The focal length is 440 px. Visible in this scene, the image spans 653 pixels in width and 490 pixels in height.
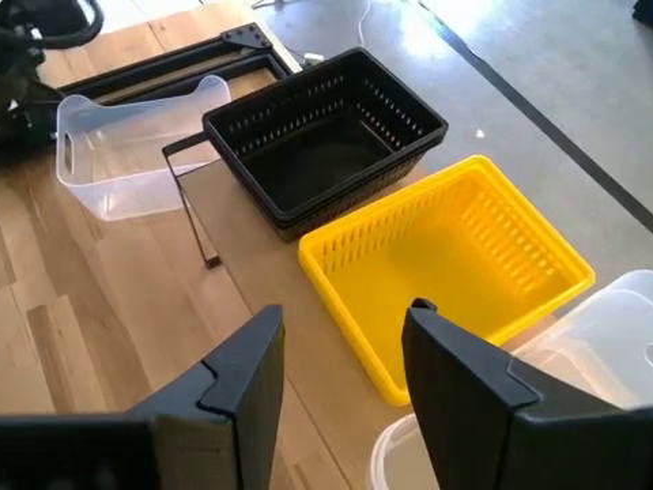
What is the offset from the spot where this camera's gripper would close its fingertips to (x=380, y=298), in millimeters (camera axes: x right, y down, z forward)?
(35, 21, 224)

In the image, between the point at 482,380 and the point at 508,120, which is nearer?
the point at 482,380

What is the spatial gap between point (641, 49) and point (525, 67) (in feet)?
2.170

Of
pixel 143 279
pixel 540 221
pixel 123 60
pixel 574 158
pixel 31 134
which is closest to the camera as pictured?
pixel 540 221

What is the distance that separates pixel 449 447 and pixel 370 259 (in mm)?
265

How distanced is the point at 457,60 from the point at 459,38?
17.0cm

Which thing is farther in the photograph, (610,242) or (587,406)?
(610,242)

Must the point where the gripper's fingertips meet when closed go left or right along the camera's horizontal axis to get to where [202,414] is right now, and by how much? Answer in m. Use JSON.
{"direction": "left", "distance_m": 0.021}

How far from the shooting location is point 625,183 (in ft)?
6.036

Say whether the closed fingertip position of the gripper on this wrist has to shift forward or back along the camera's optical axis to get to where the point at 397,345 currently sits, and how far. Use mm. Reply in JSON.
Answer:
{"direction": "forward", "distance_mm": 210}

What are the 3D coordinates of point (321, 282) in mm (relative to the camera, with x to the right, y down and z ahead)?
(-3, 22, 264)

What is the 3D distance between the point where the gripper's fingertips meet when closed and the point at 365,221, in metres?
0.202

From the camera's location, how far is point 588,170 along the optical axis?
1858 millimetres

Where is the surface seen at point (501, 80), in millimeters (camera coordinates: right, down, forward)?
(806, -759, 2088)

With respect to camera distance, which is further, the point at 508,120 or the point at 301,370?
the point at 508,120

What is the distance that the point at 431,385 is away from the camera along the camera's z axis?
88 mm

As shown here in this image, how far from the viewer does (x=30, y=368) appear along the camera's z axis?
0.425m

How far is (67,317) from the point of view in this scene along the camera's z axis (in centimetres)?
45.4

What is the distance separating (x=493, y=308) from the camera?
33.3 cm

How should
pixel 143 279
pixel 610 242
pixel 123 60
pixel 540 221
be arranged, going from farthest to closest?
pixel 610 242 → pixel 123 60 → pixel 143 279 → pixel 540 221

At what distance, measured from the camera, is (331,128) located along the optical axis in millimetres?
438

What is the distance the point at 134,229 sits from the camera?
1.687 feet

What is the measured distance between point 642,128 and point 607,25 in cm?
73.2

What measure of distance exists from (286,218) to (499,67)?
7.129ft

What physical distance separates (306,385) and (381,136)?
0.247 m

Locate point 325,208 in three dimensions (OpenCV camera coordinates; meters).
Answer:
(-0.001, -0.027, 0.337)

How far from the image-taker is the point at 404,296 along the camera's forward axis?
1.099 ft
